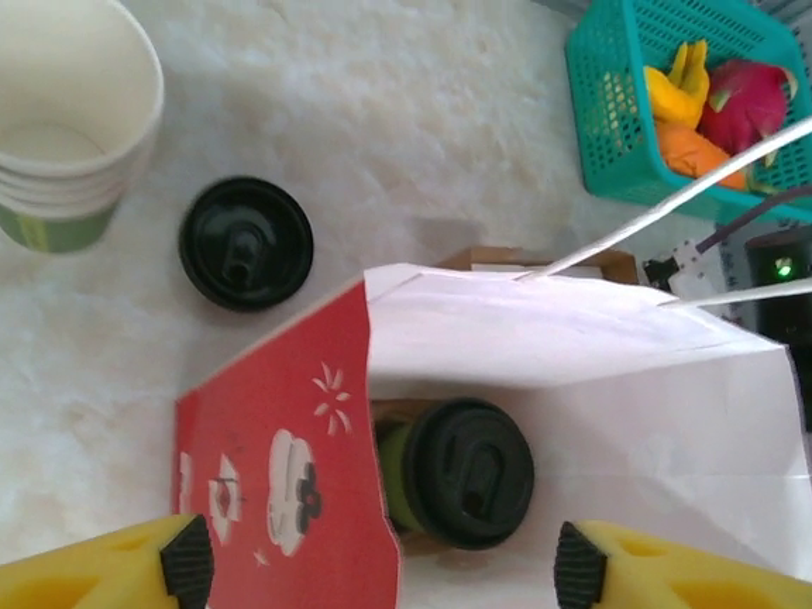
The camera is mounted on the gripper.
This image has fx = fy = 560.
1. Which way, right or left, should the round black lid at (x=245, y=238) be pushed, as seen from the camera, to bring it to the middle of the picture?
Right.
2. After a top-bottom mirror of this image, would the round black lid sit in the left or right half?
Left.
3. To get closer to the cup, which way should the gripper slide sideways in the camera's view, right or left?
Left.
